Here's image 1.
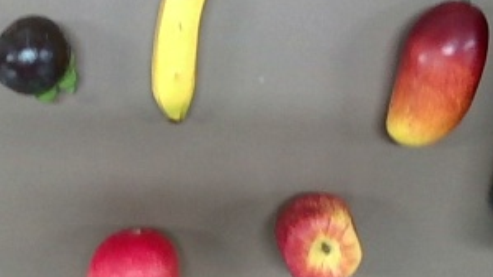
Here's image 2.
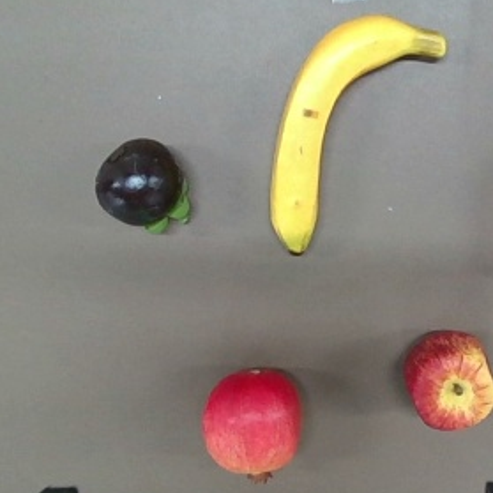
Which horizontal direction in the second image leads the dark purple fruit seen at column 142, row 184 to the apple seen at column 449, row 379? Right.
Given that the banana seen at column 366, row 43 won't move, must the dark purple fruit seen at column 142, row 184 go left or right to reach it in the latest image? Right.
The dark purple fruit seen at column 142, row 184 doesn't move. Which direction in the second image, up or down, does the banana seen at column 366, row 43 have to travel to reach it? Down.
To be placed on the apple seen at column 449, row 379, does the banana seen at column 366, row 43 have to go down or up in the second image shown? Down.
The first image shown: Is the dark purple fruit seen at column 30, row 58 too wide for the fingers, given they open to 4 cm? Yes.
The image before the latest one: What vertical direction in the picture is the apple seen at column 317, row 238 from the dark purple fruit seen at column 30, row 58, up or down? Down.
